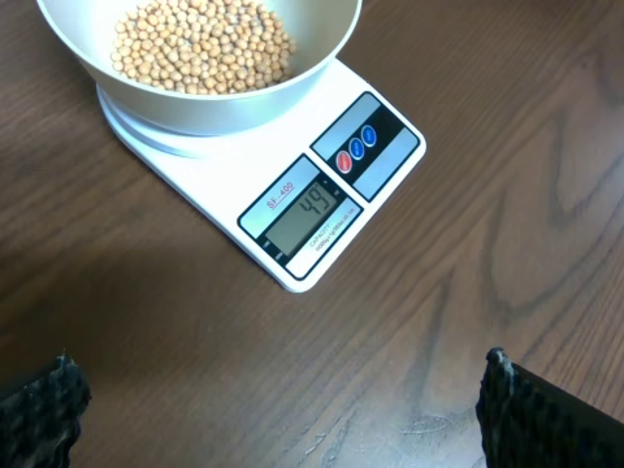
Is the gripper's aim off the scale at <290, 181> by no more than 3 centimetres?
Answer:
yes
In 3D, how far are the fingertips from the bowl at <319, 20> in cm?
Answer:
23
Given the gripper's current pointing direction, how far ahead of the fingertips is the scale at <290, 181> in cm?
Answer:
19
